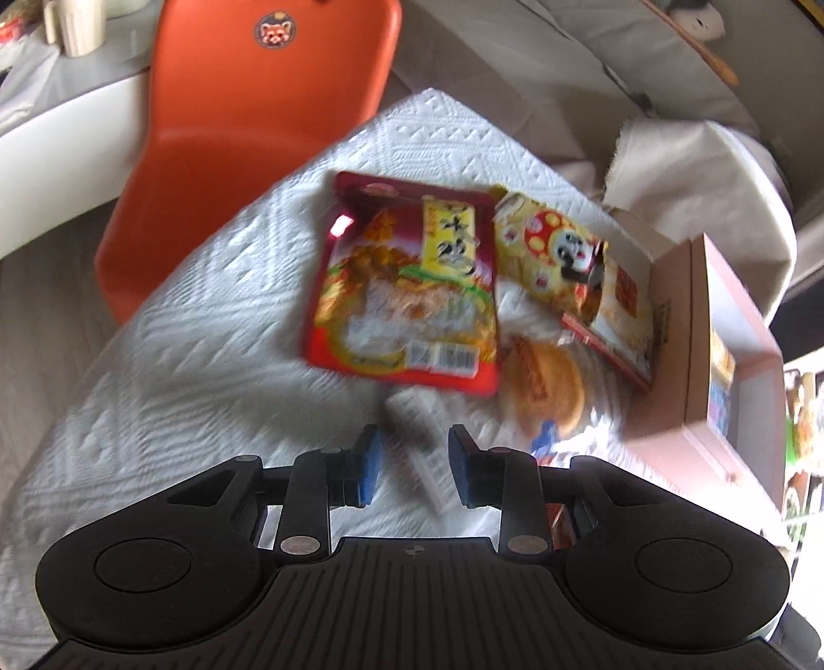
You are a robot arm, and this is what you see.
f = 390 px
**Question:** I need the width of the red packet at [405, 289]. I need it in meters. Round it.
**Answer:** 0.09 m.

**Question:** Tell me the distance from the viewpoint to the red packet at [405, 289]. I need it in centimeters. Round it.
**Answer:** 20 cm.

